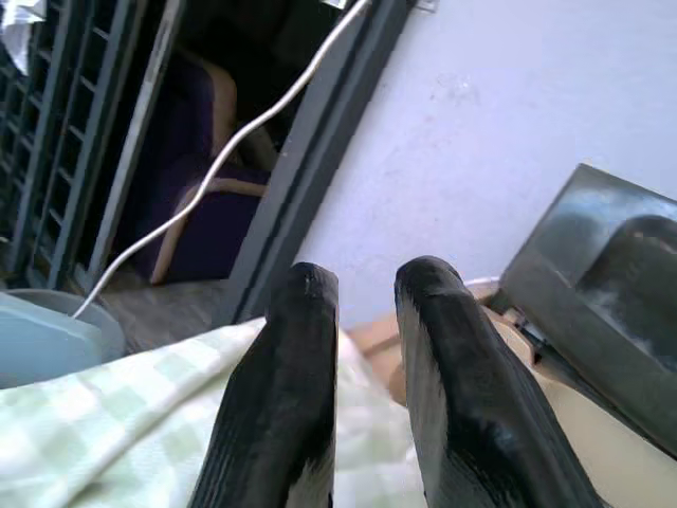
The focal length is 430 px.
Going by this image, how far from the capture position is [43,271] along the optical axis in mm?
1322

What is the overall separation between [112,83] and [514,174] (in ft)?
3.274

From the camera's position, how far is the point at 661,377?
0.332 m

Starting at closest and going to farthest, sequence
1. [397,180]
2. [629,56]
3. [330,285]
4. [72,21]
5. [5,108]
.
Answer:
[330,285] → [629,56] → [397,180] → [72,21] → [5,108]

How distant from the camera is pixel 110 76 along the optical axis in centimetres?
105.8

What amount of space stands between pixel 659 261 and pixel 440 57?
0.429m

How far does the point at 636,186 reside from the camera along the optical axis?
351mm

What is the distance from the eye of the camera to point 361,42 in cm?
64.5

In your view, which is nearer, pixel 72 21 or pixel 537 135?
pixel 537 135

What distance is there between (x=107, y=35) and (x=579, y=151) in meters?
1.105

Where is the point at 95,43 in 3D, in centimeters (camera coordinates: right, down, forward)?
(-63.9, -53.5, 111.5)

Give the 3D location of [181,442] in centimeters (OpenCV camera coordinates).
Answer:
(-6.2, 7.6, 16.7)

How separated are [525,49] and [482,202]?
209 mm

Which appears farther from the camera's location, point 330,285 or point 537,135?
point 537,135

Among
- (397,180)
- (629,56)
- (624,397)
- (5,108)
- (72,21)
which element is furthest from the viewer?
(5,108)

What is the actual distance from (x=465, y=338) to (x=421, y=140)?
61.8 centimetres

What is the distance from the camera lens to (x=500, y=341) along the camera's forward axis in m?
0.068

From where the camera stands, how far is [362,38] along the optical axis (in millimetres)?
643

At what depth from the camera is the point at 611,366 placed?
34.9 cm

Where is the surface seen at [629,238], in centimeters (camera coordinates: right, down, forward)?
(23.7, -0.8, 34.8)

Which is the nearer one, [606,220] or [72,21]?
[606,220]

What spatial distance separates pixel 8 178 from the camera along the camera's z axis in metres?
1.330

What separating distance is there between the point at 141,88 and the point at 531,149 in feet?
3.580
